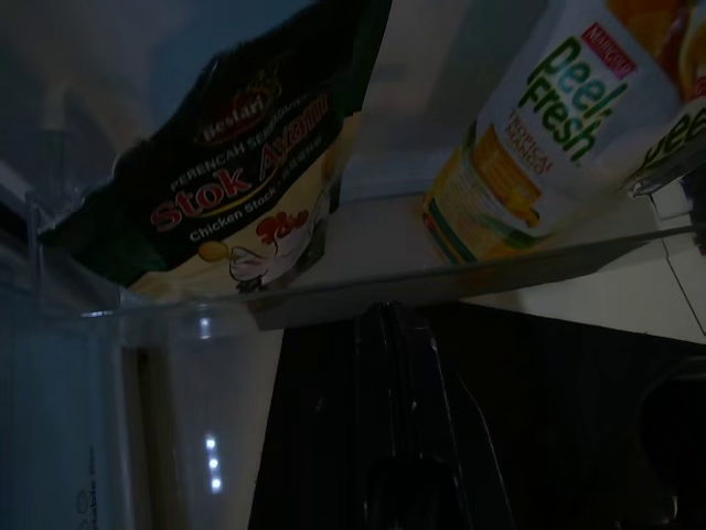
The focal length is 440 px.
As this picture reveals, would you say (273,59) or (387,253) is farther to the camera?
(387,253)

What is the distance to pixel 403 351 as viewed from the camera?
8.1 centimetres

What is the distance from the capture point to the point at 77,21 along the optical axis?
0.17 meters

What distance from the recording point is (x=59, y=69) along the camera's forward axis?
18.4 cm

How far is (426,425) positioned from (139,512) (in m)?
0.52

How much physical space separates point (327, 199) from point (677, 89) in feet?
0.53

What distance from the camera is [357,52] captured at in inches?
6.81

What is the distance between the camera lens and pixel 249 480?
541 millimetres

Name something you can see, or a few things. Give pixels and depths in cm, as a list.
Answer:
- pouch (237, 188): 17.6 cm
- carton (552, 133): 16.8 cm

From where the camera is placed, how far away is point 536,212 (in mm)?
202

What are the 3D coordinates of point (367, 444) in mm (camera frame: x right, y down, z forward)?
(3, 28, 68)

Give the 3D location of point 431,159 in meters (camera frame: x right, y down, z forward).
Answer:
(0.057, -0.074, 0.311)

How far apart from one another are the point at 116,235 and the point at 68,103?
9.7 centimetres

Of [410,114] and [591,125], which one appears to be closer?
[591,125]

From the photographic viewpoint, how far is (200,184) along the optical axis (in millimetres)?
161

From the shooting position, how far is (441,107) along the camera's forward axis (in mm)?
262

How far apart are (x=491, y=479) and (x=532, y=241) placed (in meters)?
0.18

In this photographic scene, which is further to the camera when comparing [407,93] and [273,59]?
[407,93]
